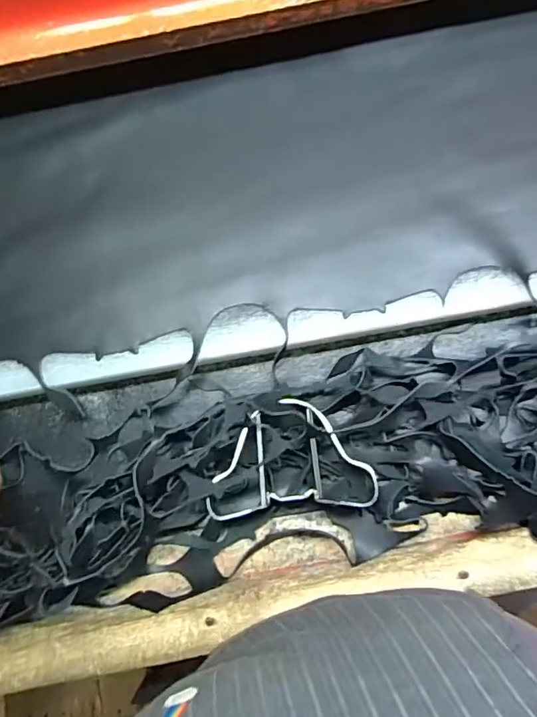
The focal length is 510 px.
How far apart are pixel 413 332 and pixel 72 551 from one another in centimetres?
35.1

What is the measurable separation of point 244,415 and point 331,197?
0.703 feet

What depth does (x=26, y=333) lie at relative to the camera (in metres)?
0.456

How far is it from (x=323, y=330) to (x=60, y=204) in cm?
26.7

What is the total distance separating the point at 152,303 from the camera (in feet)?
1.505

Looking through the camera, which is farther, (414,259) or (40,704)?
(40,704)

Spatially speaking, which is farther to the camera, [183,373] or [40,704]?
[40,704]

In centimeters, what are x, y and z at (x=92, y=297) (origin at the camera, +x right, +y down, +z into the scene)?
(-15.8, -5.5, 45.9)

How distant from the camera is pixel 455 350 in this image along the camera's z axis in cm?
47.8

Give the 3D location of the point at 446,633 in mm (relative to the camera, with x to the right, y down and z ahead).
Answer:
(86, 133, 247)

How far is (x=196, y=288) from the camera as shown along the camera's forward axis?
18.25 inches

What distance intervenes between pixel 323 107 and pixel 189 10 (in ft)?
0.461

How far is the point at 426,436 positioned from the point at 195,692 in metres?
0.284

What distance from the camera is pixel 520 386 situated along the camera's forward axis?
0.454m

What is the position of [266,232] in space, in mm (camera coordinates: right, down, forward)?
(-2, -117, 474)

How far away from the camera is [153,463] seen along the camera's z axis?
41.9 cm

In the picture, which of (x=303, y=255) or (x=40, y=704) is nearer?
(x=303, y=255)

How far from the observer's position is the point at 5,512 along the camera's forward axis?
450mm

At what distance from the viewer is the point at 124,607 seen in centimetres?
42.4

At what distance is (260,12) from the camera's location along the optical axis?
1.386ft

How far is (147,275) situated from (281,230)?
0.130 meters
